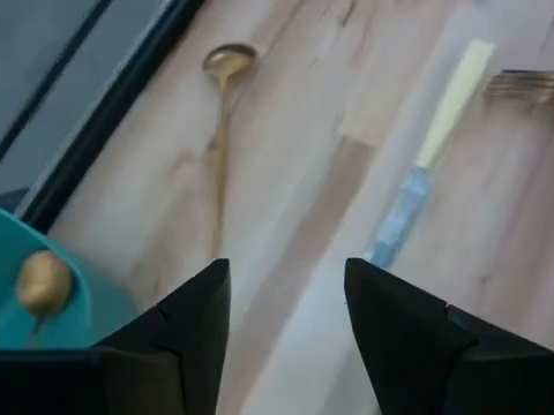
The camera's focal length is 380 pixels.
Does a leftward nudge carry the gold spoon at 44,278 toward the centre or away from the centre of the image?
away from the centre
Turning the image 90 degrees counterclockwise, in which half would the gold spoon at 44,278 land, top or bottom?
bottom
